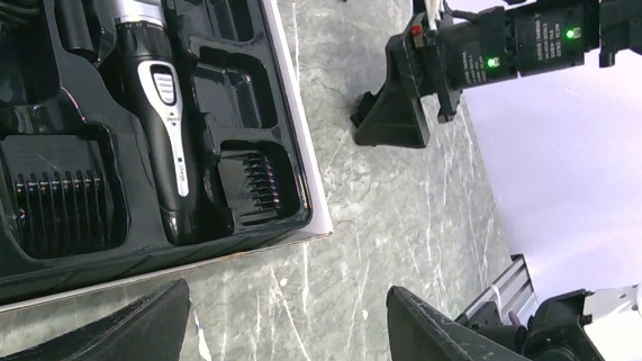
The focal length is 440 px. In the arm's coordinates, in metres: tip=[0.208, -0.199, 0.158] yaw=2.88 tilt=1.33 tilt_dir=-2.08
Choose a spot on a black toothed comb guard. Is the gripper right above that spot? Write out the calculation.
Black toothed comb guard: at (64, 199)
Where the gripper would land: (106, 331)
Error right in the picture: about -0.048 m
Error up in the picture: about 0.049 m
Picture right, in the arm's axes = (cos(yaw), sin(yaw)) = (cos(2.88), sin(2.88)) = (-0.966, 0.259)
Picture up, in the arm's axes = (-sin(yaw), cos(yaw)) = (-0.259, -0.966)
Move = error right * picture right + error up * picture up = -0.048 * (-0.966, 0.259) + 0.049 * (-0.259, -0.966) = (0.034, -0.060) m
Goal = tip + move = (0.208, -0.199) + (0.034, -0.060) = (0.242, -0.259) m
Distance to move = sqrt(0.034^2 + (-0.060)^2) = 0.069 m
Lined up (within 0.02 m)? 0.069 >= 0.02, so no
